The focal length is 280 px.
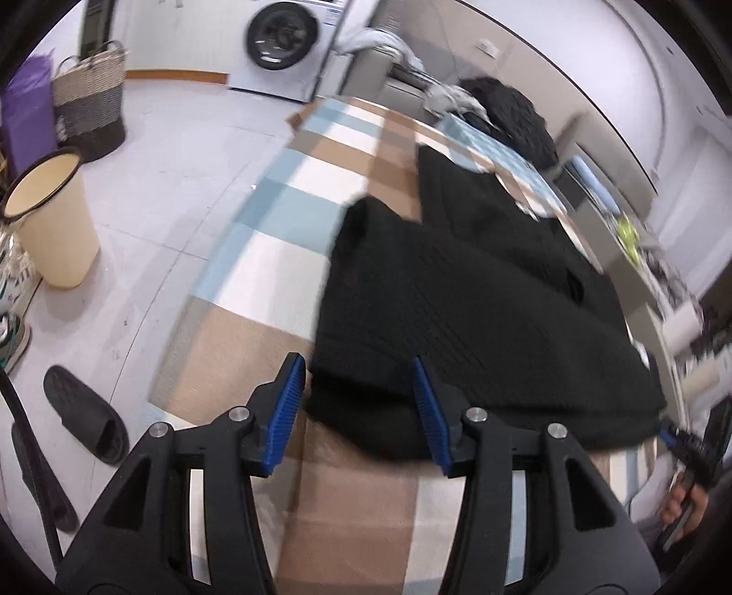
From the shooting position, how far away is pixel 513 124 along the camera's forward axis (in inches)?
54.59

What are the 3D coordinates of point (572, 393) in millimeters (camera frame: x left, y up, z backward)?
(-163, -80, -155)

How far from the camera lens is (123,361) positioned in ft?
1.542

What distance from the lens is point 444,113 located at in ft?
4.348

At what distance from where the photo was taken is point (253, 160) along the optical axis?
107.3 centimetres

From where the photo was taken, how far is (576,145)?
195.7cm

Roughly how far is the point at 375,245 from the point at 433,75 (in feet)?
7.788

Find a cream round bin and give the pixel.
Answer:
(51, 219)

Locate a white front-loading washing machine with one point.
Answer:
(283, 44)

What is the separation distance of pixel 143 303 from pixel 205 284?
2.033ft

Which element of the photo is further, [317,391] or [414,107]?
[414,107]

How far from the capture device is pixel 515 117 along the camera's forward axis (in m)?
1.393

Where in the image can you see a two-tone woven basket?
(89, 101)

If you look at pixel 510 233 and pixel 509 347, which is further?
pixel 510 233

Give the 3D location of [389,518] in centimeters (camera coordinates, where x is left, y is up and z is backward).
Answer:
(-1.7, -12.0, -10.9)

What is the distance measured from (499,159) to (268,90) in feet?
5.324

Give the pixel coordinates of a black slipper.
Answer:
(87, 413)

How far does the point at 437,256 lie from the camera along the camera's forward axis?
0.624 feet

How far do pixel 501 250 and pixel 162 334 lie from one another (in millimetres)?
696

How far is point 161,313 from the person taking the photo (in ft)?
1.894

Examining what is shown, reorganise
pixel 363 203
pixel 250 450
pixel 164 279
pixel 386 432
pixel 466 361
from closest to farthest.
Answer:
1. pixel 250 450
2. pixel 386 432
3. pixel 466 361
4. pixel 363 203
5. pixel 164 279
